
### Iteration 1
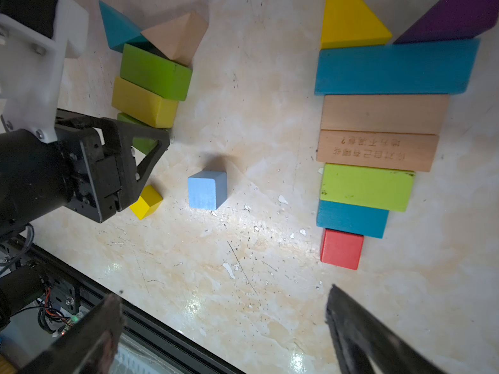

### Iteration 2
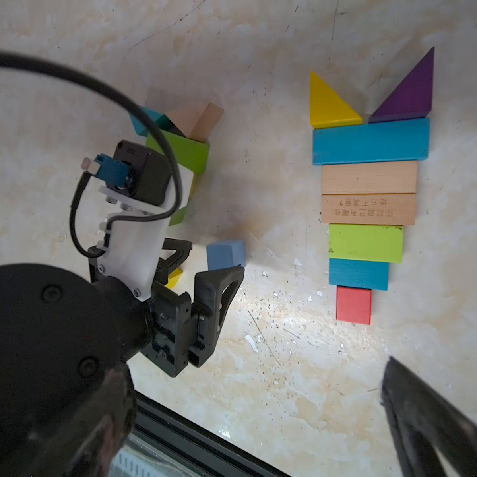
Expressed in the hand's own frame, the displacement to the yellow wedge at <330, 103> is 6.0 cm to the right, 7.7 cm up and 17.8 cm forward.
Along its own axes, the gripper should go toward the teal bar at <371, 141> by 9.5 cm to the right and 5.0 cm up.

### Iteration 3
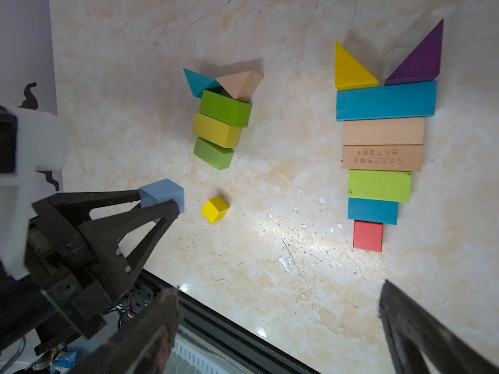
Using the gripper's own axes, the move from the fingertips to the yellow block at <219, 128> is 8.3 cm to the left, 2.1 cm up and 21.5 cm forward.

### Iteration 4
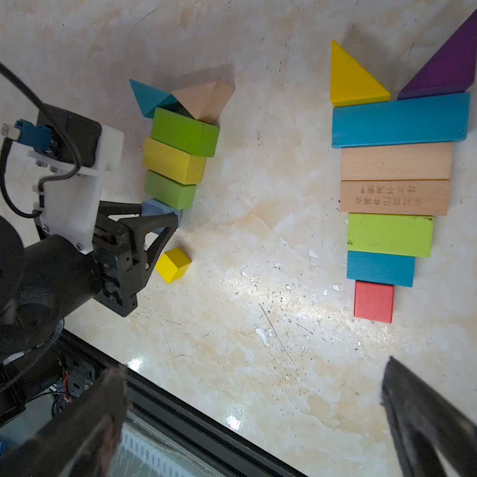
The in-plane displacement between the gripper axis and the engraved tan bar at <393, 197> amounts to 10.6 cm to the right and 1.7 cm up.
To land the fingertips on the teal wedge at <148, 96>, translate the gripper 11.2 cm to the left, 8.0 cm up and 23.7 cm forward.
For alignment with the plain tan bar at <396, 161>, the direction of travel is right.

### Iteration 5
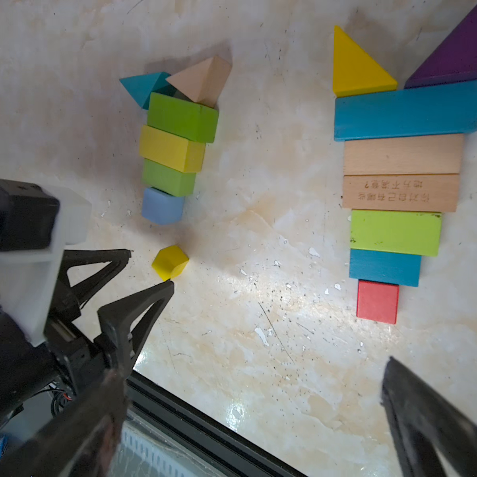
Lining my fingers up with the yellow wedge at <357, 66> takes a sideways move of 6.8 cm to the right.
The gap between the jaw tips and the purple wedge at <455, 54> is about 20.2 cm.
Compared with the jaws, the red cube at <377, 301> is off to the right.

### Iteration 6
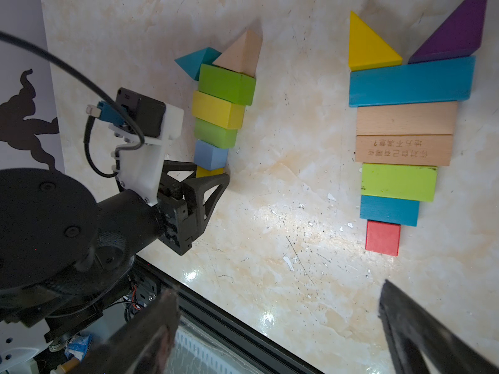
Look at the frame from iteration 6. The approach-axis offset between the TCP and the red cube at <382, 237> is 10.2 cm.
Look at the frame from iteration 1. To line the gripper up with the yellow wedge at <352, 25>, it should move 8.2 cm to the right and 11.2 cm up.
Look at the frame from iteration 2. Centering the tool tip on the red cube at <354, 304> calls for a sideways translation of 8.9 cm to the right.
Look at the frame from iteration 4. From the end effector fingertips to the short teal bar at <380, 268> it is 16.4 cm.
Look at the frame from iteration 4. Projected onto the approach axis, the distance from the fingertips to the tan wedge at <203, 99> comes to 21.3 cm.
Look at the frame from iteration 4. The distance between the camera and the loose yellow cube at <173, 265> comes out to 29.9 cm.
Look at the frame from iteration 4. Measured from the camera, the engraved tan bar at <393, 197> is 20.8 cm away.
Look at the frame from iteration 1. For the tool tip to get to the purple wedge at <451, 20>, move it 12.9 cm to the right, 11.2 cm up and 8.7 cm forward.
